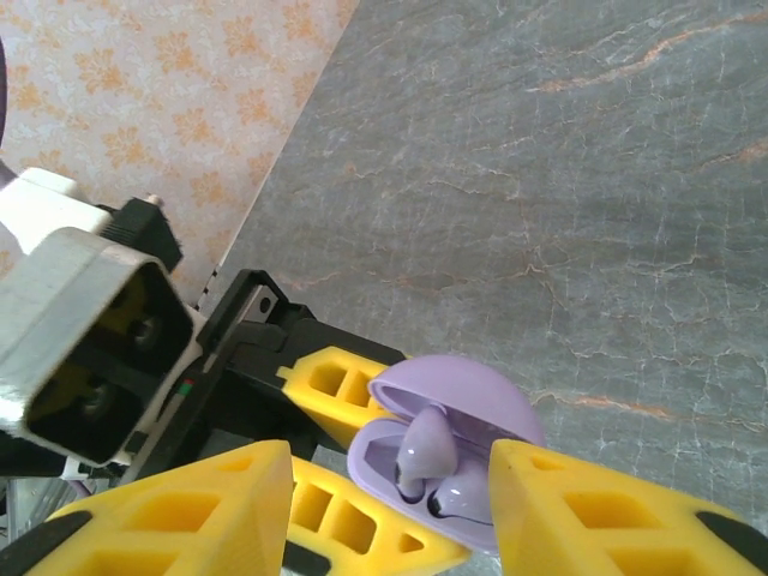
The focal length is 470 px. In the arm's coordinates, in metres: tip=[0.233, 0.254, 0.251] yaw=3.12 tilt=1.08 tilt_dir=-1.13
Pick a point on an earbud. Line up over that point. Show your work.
Earbud: at (427, 455)
Where the gripper would land: (440, 466)
Error right in the picture ≈ -0.002 m
Error up in the picture ≈ 0.002 m
Picture right, in the arm's axes = (cos(yaw), sin(yaw)) = (cos(3.12), sin(3.12)) = (-1.000, 0.022)
Picture up, in the arm's axes = (-sin(yaw), cos(yaw)) = (-0.022, -1.000)
Move = error right × picture right + error up × picture up = -0.002 × (-1.000, 0.022) + 0.002 × (-0.022, -1.000) = (0.002, -0.002) m
Target = tip + move = (0.233, 0.254) + (0.002, -0.002) = (0.235, 0.252) m
Length of the move = √(0.002² + (-0.002)²) = 0.003 m
Lined up before moving (within 0.02 m)? 0.003 < 0.02, so yes
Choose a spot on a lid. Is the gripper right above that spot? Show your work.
Lid: at (486, 408)
Where the gripper would land: (440, 466)
Error right in the picture ≈ 0.010 m
Error up in the picture ≈ 0.012 m
Picture right, in the arm's axes = (cos(yaw), sin(yaw)) = (cos(3.12), sin(3.12)) = (-1.000, 0.022)
Picture up, in the arm's axes = (-sin(yaw), cos(yaw)) = (-0.022, -1.000)
Move = error right × picture right + error up × picture up = 0.010 × (-1.000, 0.022) + 0.012 × (-0.022, -1.000) = (-0.010, -0.012) m
Target = tip + move = (0.233, 0.254) + (-0.010, -0.012) = (0.223, 0.242) m
Length of the move = √((-0.010)² + (-0.012)²) = 0.016 m
Lined up (within 0.02 m)? 0.016 < 0.02, so yes
